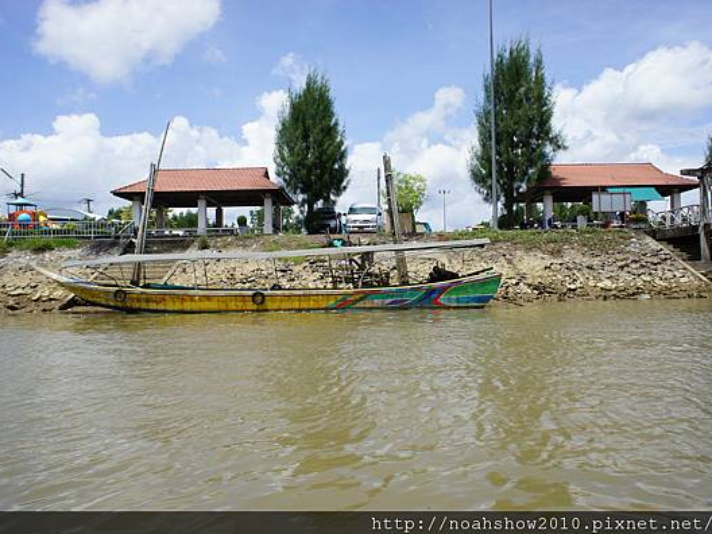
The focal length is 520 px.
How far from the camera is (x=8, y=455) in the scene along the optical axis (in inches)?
169

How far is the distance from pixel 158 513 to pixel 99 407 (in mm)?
2926

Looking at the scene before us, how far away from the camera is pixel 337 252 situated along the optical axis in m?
15.1

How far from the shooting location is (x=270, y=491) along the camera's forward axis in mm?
3386

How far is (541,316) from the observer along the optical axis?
13804 mm

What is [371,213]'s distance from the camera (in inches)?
1036

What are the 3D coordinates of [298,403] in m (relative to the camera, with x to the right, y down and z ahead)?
(-0.61, 1.46, 5.50)

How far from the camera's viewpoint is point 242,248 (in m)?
23.2

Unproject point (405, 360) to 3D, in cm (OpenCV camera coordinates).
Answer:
(74, 141, 771)

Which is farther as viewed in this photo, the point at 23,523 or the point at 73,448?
the point at 73,448

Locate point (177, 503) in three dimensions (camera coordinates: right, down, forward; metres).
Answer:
(-1.12, 1.49, 3.28)

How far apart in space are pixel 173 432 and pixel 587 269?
1909 cm

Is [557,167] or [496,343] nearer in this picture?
[496,343]

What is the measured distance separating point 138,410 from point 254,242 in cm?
1846

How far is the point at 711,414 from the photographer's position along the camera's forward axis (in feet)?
15.4

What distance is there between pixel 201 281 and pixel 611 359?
16480mm

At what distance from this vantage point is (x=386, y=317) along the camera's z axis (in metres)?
14.0

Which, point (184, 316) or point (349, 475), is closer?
point (349, 475)

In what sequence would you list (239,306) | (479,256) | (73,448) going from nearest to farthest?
(73,448) < (239,306) < (479,256)

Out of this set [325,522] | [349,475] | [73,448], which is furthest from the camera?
[73,448]

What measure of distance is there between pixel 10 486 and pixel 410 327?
8948 millimetres

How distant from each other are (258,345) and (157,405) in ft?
12.9

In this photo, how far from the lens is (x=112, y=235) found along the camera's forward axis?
2442cm
